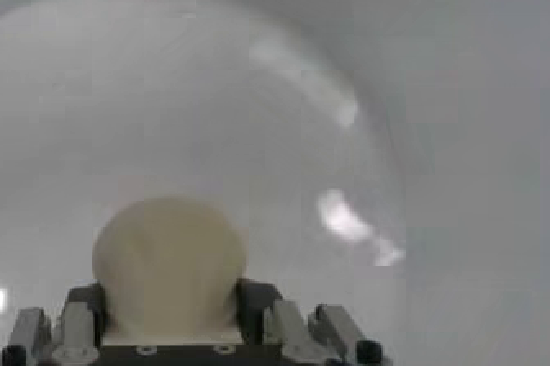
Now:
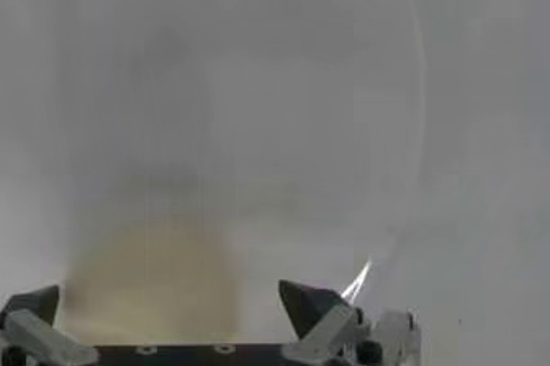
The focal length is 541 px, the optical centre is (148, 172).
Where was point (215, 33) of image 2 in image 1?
[244, 213]
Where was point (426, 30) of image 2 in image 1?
[415, 210]
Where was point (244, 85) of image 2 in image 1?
[265, 253]
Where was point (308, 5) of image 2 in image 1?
[317, 194]
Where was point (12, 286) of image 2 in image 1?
out of view
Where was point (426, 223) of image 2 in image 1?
[412, 365]
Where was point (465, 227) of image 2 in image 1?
out of view
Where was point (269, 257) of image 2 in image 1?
out of view
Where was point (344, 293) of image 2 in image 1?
out of view
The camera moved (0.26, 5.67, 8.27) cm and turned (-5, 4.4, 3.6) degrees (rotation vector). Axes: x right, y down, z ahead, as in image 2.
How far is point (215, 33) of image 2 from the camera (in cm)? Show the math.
Match in image 1: (244, 213)
Lens distortion: small
Without the rotation = (244, 213) rotated by (5, -4.4, -3.6) degrees = (202, 161)
Disparity in y = 161 - 33 = 128 px
Pixels from centre = 161 - 172 = -11 px
Depth = (focal length × move down - pixels from centre × move ahead) / disparity = (541 × 5.67 - (-11) × 8.27) / 128 = (3067.47 - (-90.97)) / 128 = 3158.44 / 128 = 24.7 cm
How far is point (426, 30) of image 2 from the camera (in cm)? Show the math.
Match in image 1: (415, 210)
Lens distortion: small
Without the rotation = (415, 210) rotated by (5, -4.4, -3.6) degrees = (365, 147)
Disparity in y = 147 - 30 = 117 px
Pixels from centre = 147 - 172 = -25 px
Depth = (focal length × move down - pixels from centre × move ahead) / disparity = (541 × 5.67 - (-25) × 8.27) / 117 = (3067.47 - (-206.75)) / 117 = 3274.22 / 117 = 28.0 cm
